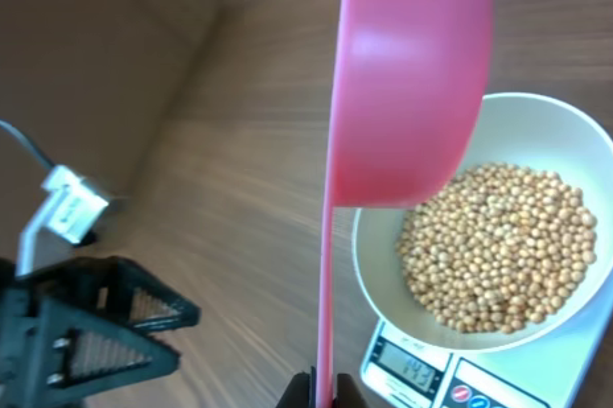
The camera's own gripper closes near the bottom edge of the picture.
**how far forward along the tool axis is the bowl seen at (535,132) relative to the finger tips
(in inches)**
Roughly 8.2 in.

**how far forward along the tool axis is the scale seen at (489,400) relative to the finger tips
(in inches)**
Roughly 5.9 in.

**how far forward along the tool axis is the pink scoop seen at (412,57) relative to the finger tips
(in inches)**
Roughly 0.9 in.

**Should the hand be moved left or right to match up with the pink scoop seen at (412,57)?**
Hmm, right.

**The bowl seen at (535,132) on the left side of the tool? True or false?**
False.

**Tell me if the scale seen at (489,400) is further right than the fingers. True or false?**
True.

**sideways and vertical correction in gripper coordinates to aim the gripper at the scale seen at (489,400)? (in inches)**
Move the gripper 4.5 in right and 6.1 in down.

